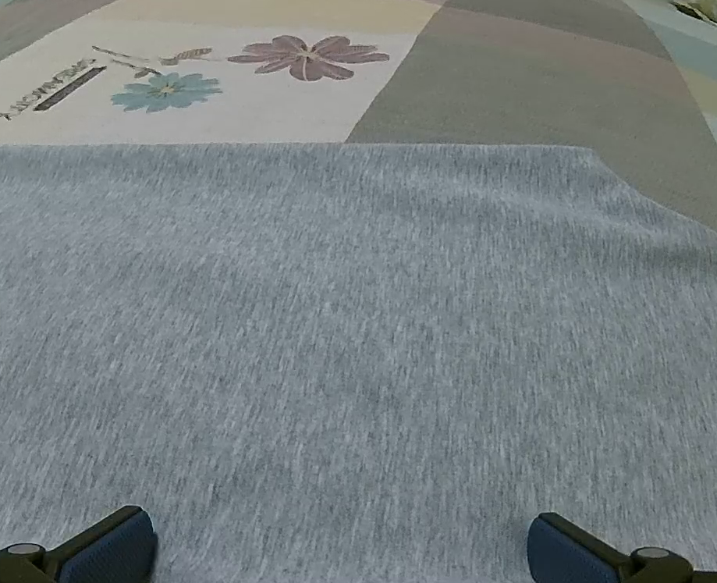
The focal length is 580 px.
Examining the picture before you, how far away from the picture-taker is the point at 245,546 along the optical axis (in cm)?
13.2

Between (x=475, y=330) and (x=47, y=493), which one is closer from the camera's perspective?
(x=47, y=493)

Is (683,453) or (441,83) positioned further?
(441,83)

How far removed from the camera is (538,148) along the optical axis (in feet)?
0.879

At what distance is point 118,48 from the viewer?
0.425m

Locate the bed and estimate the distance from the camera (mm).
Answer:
(519, 65), 416 mm

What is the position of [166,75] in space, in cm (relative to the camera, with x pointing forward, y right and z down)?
(37.8, -13.3, -15.7)

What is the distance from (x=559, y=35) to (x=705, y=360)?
16.63 inches

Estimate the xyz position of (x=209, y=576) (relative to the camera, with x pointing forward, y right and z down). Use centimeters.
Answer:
(12.5, -3.6, 6.8)

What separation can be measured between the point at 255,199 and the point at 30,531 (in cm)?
16.0

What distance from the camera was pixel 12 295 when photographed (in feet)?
0.644

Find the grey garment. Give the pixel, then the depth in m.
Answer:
[331, 346], 0.185 m

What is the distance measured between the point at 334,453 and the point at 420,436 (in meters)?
0.025

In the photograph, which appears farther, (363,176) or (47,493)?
(363,176)

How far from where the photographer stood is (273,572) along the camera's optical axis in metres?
0.127

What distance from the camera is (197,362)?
0.581 ft

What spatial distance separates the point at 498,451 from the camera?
0.518ft

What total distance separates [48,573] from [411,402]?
0.114 metres

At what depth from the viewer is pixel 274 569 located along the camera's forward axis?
0.128 metres
